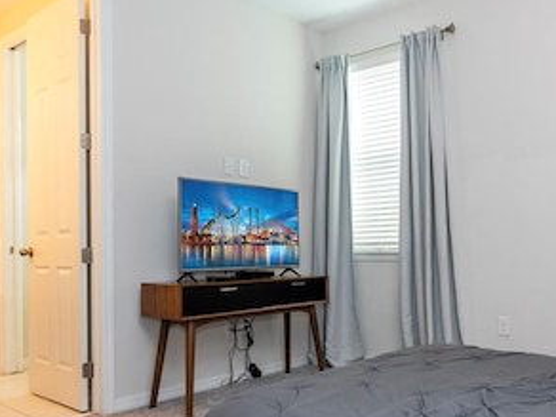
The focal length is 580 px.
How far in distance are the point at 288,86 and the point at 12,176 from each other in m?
2.27

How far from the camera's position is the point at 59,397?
149 inches

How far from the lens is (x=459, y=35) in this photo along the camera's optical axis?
12.9 feet

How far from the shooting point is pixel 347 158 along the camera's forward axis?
451cm

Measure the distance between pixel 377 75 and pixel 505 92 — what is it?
1.10m

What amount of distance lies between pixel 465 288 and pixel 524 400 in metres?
2.26

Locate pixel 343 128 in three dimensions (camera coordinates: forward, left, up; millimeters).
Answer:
(4544, -532, 619)

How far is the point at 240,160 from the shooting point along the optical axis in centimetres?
426

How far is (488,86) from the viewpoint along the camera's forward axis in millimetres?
3776

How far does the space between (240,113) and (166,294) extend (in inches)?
58.8

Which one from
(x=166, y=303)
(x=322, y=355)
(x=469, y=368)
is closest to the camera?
(x=469, y=368)

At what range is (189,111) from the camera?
13.1ft

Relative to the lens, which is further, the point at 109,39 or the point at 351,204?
the point at 351,204

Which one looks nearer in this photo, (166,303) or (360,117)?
(166,303)

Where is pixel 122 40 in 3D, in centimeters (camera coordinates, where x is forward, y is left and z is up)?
(372, 88, 98)

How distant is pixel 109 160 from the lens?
3.61 meters

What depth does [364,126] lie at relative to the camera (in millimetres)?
4552

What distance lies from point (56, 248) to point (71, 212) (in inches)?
11.4

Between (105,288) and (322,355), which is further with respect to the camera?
(322,355)

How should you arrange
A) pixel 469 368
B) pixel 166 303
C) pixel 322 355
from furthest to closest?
pixel 322 355 > pixel 166 303 > pixel 469 368

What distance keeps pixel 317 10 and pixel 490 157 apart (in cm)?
175

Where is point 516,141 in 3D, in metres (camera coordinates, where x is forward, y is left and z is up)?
(3.60, -1.56, 0.44)

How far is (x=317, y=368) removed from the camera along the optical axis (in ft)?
14.4
